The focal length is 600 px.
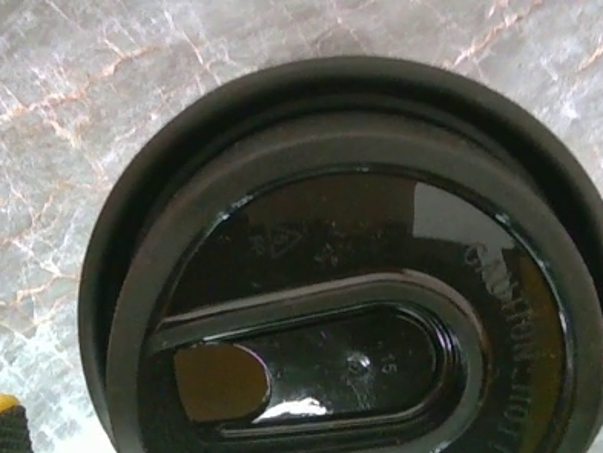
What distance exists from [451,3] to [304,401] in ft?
0.43

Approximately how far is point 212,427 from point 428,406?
0.04 m

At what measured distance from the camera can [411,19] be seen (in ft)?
0.61

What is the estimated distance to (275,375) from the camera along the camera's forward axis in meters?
0.12

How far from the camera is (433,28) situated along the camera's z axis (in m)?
0.19

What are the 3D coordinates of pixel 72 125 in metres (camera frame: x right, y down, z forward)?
(-0.076, -0.034, 0.201)

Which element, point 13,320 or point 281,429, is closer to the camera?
point 281,429

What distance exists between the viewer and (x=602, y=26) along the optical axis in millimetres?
185

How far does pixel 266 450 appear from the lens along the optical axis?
0.397 ft

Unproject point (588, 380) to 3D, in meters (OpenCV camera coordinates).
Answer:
(0.055, 0.030, 0.115)

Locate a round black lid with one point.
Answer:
(350, 326)

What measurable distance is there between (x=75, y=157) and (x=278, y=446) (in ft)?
0.42

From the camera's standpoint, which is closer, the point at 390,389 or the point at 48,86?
the point at 390,389

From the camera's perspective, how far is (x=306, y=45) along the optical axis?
0.627 ft

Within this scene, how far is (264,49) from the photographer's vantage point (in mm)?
192

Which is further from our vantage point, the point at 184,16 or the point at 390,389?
the point at 184,16

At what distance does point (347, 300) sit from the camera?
11.2 centimetres
